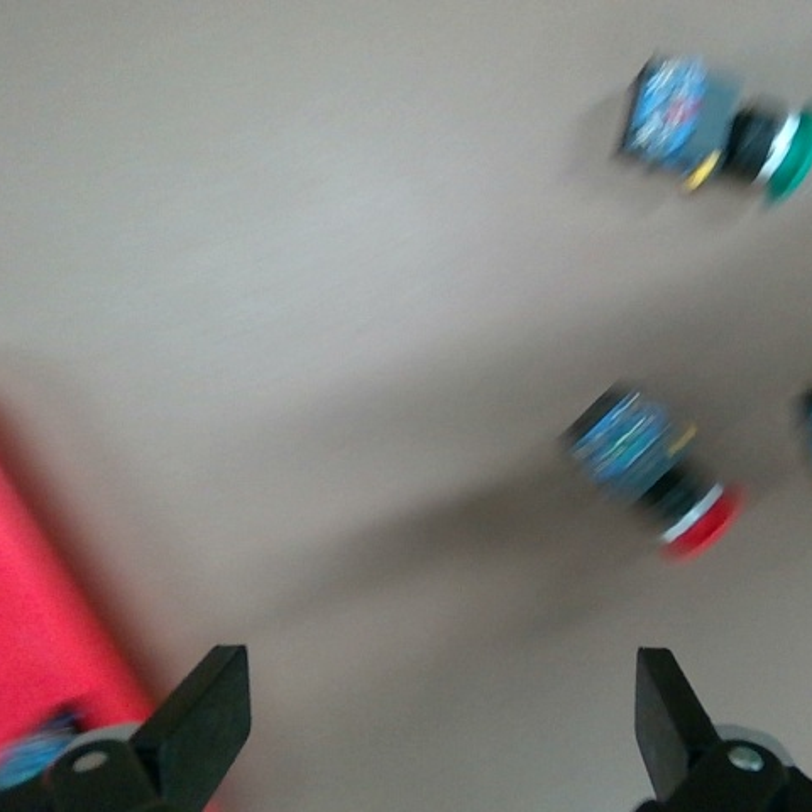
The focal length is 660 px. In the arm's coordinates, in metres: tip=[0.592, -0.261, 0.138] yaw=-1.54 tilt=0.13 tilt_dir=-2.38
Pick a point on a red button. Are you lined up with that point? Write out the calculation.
Red button: at (650, 466)
Spot straight below the gripper: (436, 490)
Gap right in the image ≈ 0.094 m
Gap up in the image ≈ 0.015 m
Image right, in the arm's axes = (cos(yaw), sin(yaw)) = (cos(-1.54), sin(-1.54)) = (0.031, -1.000)
Image up, in the arm's axes = (-sin(yaw), cos(yaw)) = (1.000, 0.031)
Move = gap right × image right + gap up × image up = 0.094 × (0.031, -1.000) + 0.015 × (1.000, 0.031) = (0.018, -0.094) m
Target = tip + move = (0.592, -0.261) + (0.018, -0.094) = (0.610, -0.355) m
Length of the move = √(0.018² + (-0.094)²) = 0.096 m
Lined up (within 0.02 m)? 0.096 ≥ 0.02, so no
